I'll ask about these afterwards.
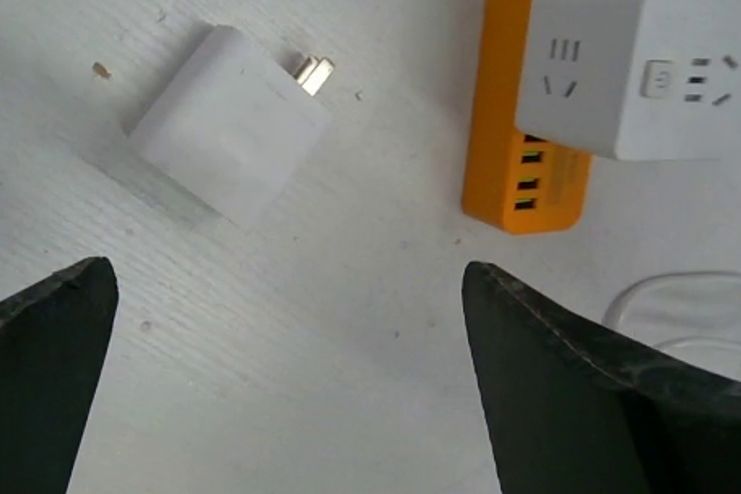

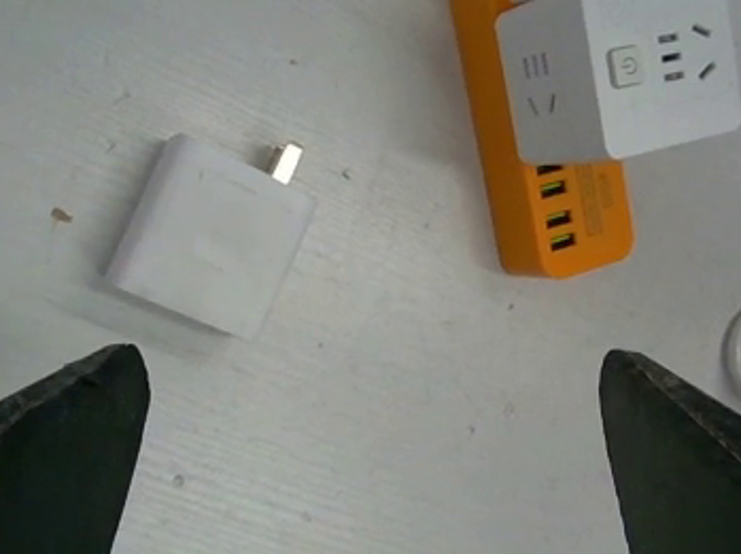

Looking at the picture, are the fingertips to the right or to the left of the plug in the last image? left
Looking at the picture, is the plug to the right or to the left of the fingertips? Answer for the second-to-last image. left
